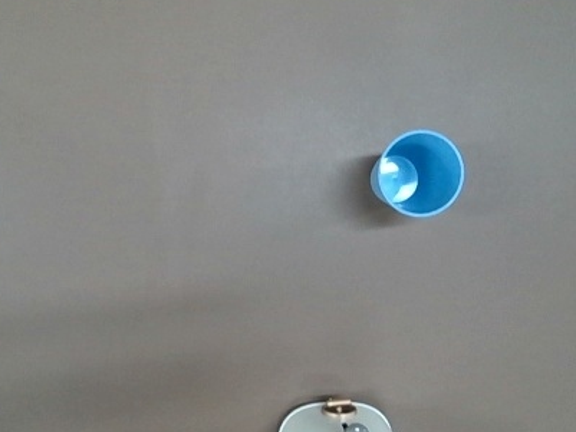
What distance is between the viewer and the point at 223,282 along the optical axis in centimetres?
61.8

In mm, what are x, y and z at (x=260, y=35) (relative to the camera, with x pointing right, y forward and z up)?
(-30, 617, 196)

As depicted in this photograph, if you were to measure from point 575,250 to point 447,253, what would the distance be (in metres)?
0.146

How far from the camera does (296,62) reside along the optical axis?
620 millimetres

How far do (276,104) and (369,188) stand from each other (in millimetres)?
139

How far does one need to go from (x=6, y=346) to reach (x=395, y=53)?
54.6cm

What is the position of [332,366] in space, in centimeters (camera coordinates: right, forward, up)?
(5.0, 62.6, -17.2)

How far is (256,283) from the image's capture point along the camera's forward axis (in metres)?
0.620

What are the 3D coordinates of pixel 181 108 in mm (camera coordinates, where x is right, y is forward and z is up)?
(-117, 612, 117)

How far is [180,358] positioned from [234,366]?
6.3 centimetres

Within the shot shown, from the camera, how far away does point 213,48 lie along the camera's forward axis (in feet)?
2.013

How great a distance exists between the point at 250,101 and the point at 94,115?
172 millimetres

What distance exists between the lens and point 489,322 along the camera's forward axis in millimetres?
635

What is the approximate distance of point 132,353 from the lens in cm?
61.4

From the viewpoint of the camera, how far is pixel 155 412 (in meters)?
0.616

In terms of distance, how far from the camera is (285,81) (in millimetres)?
620

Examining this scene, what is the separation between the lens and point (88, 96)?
0.606 meters

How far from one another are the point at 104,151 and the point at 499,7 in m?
0.460
